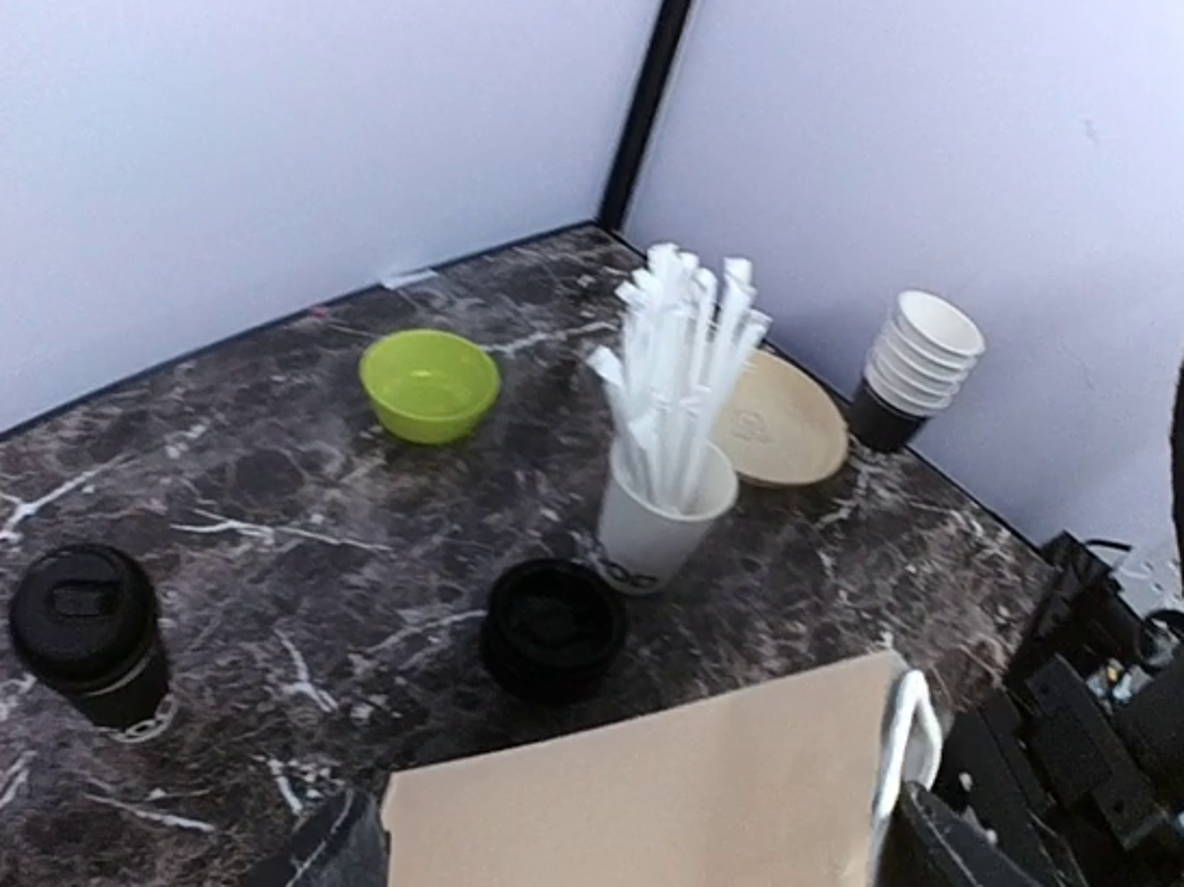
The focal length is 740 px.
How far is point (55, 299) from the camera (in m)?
0.484
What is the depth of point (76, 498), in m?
0.470
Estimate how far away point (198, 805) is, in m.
0.356
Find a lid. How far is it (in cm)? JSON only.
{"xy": [83, 609], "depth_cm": 30.5}
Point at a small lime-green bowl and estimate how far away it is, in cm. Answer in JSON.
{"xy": [429, 381], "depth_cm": 63.4}
